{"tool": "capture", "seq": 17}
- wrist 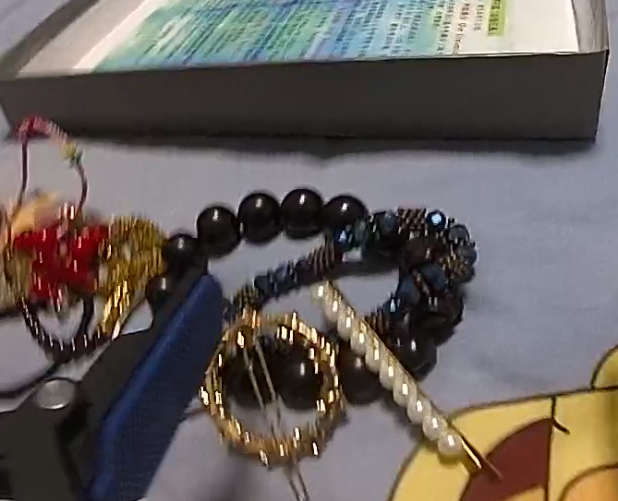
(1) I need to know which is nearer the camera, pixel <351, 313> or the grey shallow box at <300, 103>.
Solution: pixel <351, 313>
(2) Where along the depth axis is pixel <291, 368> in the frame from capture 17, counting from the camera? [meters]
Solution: 0.150
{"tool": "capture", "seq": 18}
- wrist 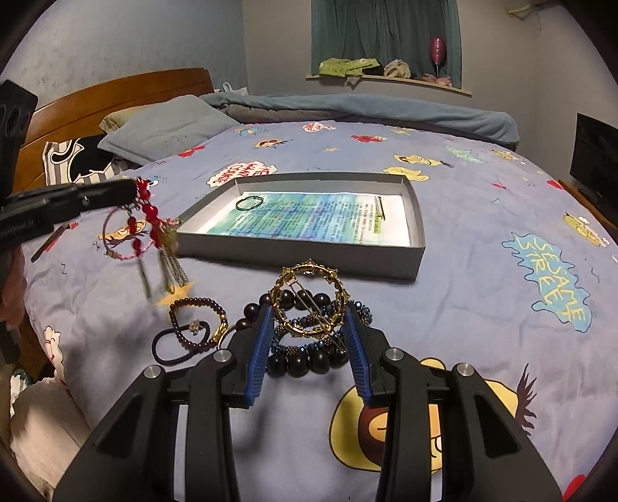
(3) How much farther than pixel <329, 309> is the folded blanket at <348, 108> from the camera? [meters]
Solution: 0.860
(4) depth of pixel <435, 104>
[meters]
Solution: 0.935
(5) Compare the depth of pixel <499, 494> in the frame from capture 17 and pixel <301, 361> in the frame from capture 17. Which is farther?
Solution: pixel <301, 361> in the frame from capture 17
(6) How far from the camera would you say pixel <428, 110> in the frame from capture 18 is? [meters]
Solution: 0.906
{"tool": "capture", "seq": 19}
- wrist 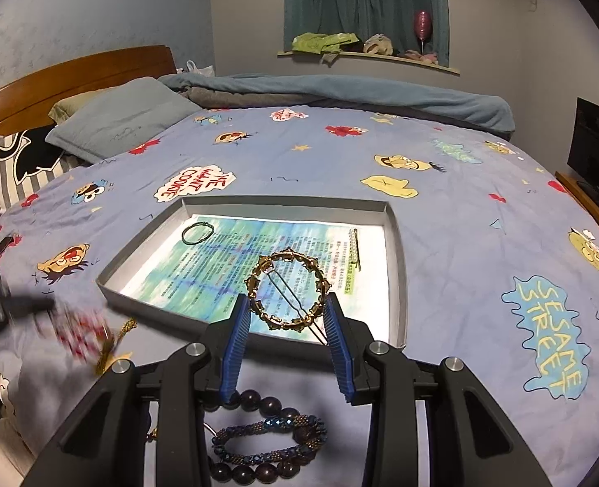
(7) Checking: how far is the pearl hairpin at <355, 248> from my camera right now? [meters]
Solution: 0.275
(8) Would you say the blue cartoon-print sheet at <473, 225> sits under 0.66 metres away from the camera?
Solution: yes
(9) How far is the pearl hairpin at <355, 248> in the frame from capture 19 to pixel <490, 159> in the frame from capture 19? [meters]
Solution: 0.605
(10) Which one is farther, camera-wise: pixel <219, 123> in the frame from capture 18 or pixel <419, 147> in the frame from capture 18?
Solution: pixel <219, 123> in the frame from capture 18
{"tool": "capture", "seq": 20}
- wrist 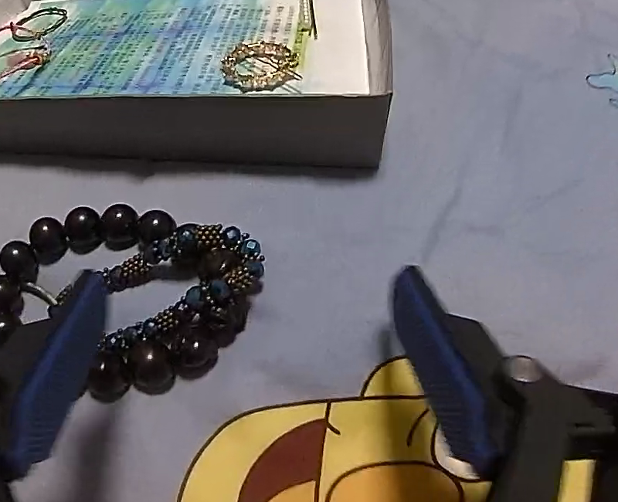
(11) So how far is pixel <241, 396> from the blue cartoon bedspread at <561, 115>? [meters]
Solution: 0.198
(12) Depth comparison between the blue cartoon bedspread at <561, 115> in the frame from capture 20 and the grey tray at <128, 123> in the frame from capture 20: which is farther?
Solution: blue cartoon bedspread
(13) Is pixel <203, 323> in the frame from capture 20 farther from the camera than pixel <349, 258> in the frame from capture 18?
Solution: no
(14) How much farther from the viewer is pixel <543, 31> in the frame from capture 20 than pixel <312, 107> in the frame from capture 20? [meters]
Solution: 0.102
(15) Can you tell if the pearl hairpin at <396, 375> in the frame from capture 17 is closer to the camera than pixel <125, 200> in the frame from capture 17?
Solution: yes
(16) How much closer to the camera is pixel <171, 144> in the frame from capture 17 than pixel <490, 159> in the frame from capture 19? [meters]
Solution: 0.308
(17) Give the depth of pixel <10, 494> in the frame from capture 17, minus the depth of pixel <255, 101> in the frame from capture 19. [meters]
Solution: -0.971
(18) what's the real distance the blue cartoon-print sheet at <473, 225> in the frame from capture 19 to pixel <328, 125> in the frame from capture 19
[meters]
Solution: 0.603
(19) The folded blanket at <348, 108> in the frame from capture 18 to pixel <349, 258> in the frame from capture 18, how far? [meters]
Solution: 1.127
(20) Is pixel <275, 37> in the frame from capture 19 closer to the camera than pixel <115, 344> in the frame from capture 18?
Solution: no
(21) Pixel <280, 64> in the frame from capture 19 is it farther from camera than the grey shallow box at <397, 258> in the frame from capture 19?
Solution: yes
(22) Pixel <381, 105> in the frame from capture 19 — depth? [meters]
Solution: 0.950
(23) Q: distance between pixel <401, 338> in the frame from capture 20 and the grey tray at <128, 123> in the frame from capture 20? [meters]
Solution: 0.133
